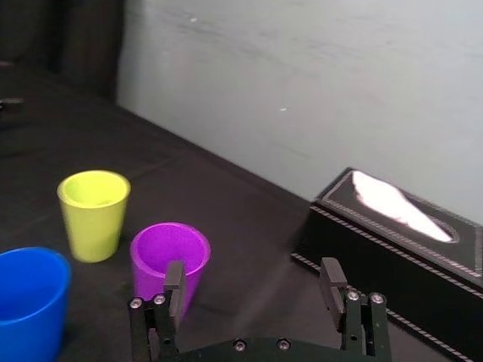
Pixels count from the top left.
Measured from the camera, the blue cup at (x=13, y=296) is 25.7 cm away.
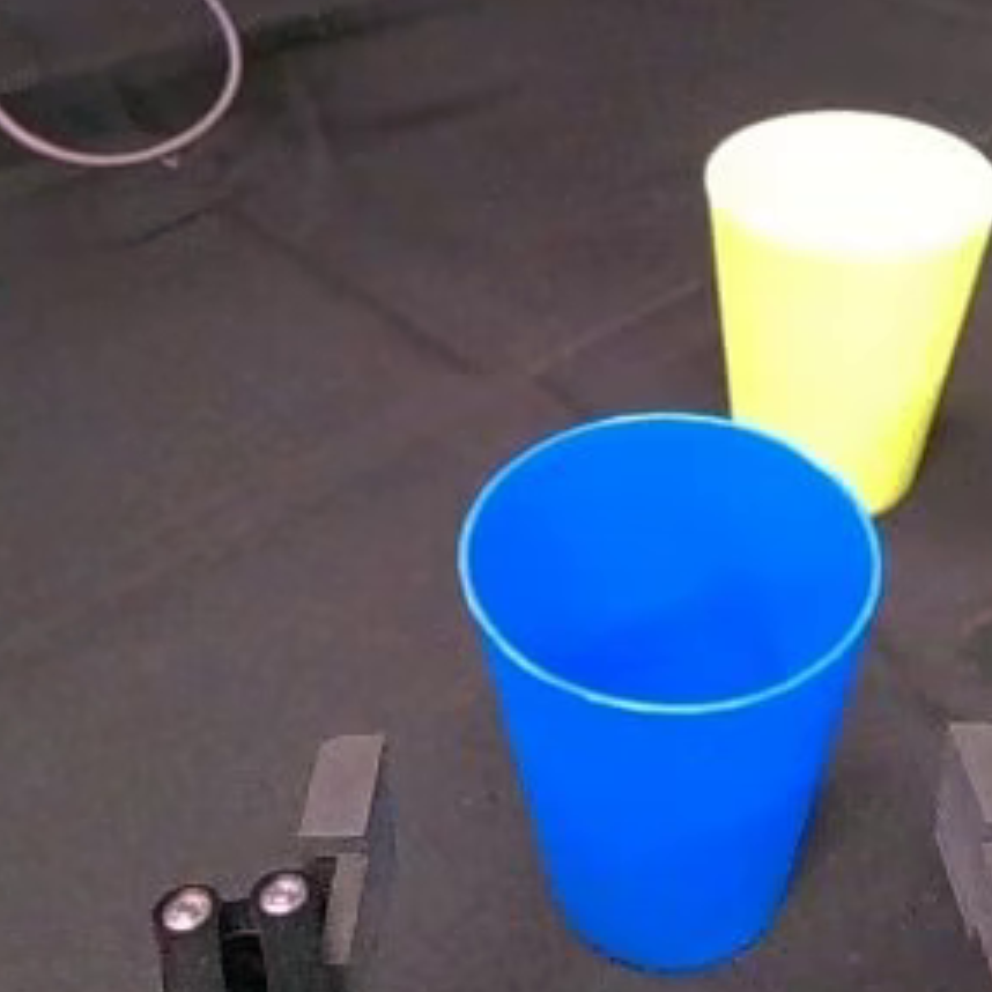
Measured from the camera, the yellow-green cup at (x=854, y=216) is 31.1 cm away.
